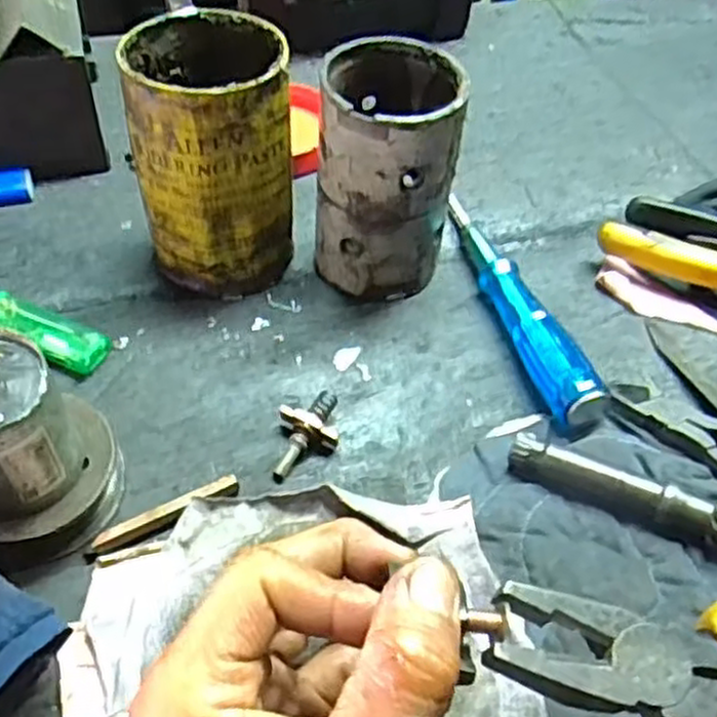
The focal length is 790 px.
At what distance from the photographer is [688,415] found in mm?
359

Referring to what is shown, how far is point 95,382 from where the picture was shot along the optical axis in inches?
14.95

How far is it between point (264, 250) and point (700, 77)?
0.394 meters

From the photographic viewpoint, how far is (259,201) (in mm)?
392

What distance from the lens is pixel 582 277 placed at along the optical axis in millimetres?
451

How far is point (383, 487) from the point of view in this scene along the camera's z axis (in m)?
0.348

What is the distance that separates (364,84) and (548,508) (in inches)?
8.78

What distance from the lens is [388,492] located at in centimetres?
34.6

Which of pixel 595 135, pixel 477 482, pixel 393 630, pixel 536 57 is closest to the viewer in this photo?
pixel 393 630

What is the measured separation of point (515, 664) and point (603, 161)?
38.7 cm

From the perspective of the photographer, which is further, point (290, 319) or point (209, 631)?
point (290, 319)

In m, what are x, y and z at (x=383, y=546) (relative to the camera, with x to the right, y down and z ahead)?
(0.008, 0.060, 0.248)

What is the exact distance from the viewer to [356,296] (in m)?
0.425

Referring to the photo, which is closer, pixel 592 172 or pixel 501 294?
pixel 501 294

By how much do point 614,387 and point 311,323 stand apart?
15.3 centimetres

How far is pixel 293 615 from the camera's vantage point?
8.43 inches

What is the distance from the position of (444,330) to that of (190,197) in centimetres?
14.3

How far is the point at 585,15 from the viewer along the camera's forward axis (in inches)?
26.61

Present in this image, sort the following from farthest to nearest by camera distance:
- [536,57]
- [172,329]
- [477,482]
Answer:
[536,57] > [172,329] > [477,482]

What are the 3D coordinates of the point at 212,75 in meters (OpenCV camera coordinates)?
(-0.072, -0.139, 0.405)

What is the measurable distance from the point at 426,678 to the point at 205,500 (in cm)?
16.3

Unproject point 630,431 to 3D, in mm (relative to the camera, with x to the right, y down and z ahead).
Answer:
(124, 34, 363)

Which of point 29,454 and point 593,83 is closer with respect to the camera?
point 29,454
